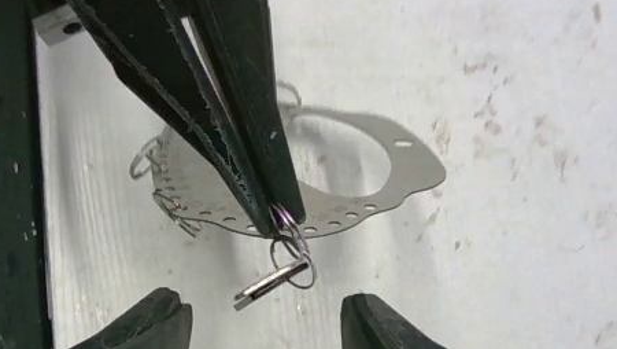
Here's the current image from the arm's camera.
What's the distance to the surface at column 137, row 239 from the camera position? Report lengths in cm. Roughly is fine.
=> 31 cm.
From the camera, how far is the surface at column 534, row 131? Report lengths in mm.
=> 371 mm.
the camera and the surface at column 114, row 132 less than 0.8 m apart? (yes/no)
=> Yes.
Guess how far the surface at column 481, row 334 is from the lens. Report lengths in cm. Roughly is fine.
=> 33 cm.
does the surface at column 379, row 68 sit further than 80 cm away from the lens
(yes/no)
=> No.
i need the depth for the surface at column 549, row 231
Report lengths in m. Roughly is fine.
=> 0.35 m.
